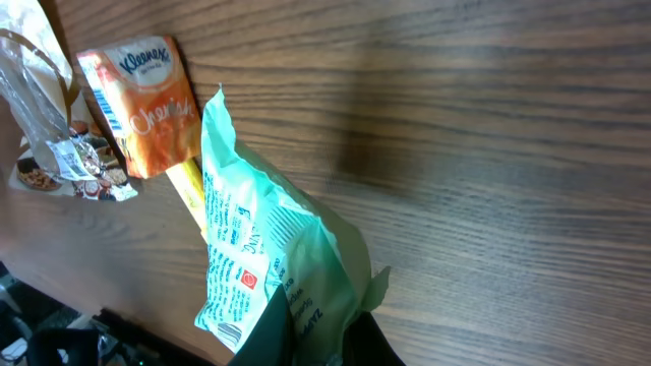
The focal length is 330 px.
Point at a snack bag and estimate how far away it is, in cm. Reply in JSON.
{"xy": [134, 72], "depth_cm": 18.3}
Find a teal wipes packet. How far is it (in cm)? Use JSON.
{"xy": [283, 243], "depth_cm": 8.6}
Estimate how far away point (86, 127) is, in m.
0.28
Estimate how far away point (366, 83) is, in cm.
16.2
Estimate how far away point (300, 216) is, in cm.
8.9
